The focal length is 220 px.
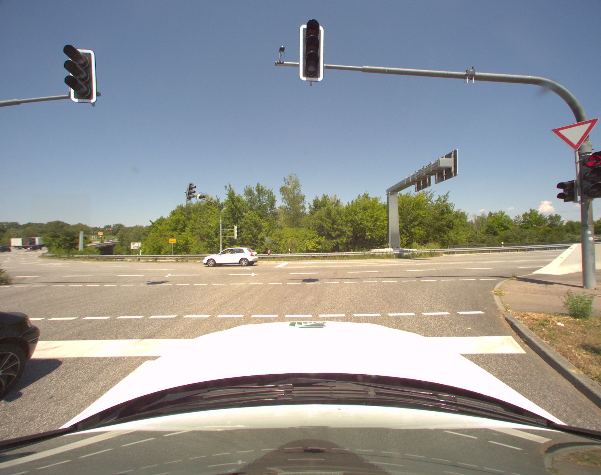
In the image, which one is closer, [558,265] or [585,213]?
[585,213]

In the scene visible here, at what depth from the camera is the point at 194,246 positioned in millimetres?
35861

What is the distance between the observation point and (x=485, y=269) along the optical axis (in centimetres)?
1086

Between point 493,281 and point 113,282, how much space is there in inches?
564

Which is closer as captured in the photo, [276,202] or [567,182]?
[567,182]

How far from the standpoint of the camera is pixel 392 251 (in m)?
24.4

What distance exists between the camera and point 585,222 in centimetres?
602

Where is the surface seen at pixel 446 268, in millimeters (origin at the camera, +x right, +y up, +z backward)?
(7468, -1673, -11844)

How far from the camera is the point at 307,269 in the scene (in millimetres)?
13207

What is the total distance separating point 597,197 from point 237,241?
29.6 metres

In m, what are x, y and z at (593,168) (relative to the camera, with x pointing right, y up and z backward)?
(7.30, 1.69, -5.69)

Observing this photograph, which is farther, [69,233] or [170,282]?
[69,233]

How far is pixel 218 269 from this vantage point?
14748 millimetres

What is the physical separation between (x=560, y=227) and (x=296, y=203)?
83.0 m

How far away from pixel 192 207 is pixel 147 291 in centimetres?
3998

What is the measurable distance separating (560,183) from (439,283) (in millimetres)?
4177

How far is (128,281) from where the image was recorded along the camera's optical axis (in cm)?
956

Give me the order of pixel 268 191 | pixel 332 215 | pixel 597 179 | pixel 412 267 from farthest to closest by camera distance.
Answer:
1. pixel 268 191
2. pixel 332 215
3. pixel 412 267
4. pixel 597 179

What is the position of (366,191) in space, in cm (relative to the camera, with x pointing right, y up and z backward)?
(807, 574, -2955)

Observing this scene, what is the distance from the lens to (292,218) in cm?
3909

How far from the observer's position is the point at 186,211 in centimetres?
4330

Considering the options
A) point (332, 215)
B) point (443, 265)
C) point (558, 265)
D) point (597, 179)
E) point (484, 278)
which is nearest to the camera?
point (597, 179)

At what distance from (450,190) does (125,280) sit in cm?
3622
